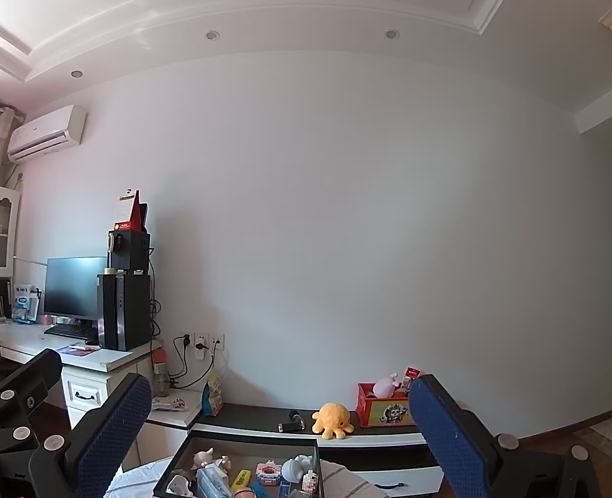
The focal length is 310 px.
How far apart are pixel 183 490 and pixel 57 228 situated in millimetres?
2061

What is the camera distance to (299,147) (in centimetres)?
168.0

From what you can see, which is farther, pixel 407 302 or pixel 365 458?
pixel 407 302

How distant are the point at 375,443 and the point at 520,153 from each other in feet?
6.65

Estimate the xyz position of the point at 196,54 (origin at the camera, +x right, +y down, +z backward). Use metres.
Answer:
(-0.693, -1.359, -1.715)

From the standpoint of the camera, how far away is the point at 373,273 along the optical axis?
1596 millimetres

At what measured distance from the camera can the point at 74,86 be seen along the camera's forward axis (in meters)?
1.70

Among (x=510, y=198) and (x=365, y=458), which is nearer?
(x=365, y=458)

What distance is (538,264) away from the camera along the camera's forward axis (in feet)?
5.28

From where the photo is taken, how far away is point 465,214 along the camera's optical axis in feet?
5.39

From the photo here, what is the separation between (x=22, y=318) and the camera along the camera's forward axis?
1.47 meters

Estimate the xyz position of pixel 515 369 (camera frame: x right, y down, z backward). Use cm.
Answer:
(136.4, 70.5, -152.7)

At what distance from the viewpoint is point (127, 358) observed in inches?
46.11

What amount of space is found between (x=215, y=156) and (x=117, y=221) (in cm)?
66.2

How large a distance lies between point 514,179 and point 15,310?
3644 millimetres

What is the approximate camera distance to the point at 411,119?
170.8 centimetres

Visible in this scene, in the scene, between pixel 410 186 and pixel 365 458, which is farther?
pixel 410 186

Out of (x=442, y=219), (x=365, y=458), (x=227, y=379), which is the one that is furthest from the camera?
(x=442, y=219)

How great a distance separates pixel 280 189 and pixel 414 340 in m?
1.09

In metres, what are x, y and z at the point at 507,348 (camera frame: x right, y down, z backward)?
(1.268, 0.562, -1.545)

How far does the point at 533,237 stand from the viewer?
1.63 m

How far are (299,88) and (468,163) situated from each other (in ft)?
3.66

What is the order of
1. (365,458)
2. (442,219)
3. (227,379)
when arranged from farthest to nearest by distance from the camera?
(442,219), (227,379), (365,458)
